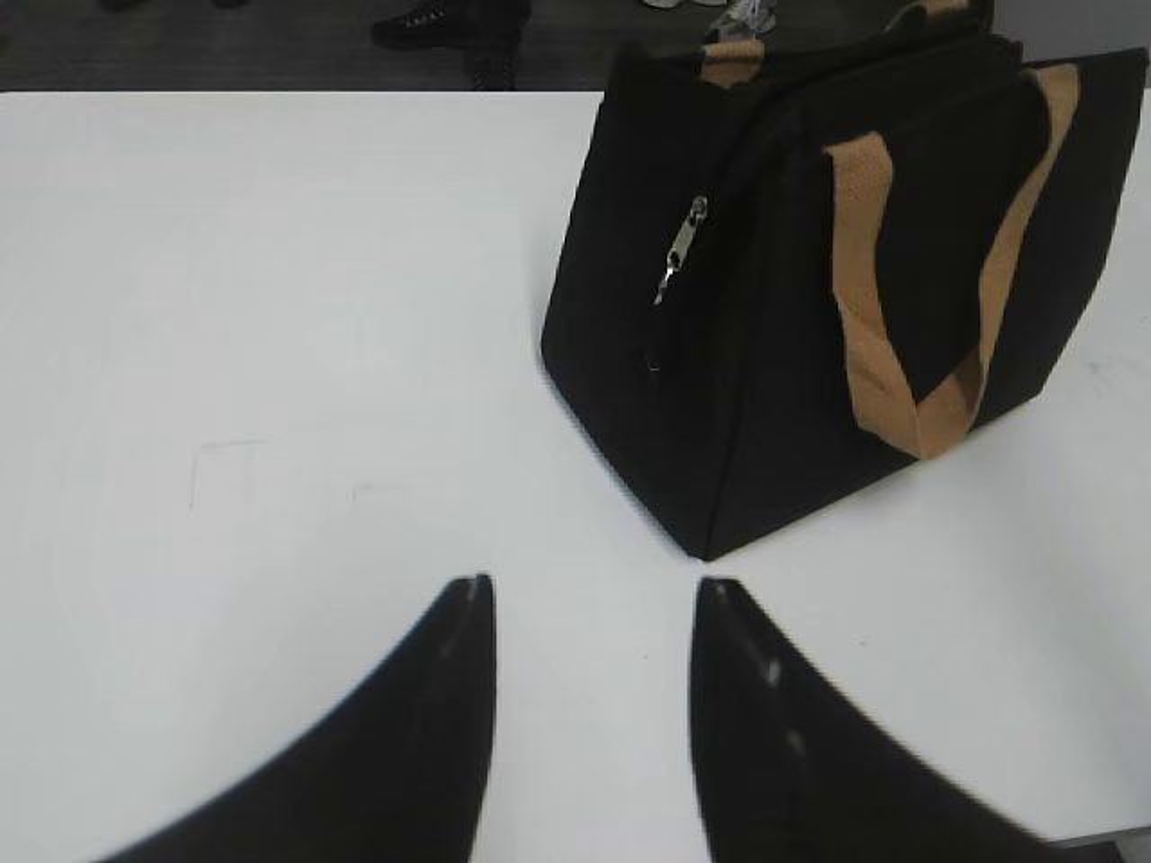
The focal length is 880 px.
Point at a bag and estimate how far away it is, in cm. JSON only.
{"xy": [833, 259], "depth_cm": 30.5}
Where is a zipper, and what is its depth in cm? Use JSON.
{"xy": [680, 247], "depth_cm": 32.3}
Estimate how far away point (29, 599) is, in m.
0.386
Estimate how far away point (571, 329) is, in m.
0.433
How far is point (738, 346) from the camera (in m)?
0.326
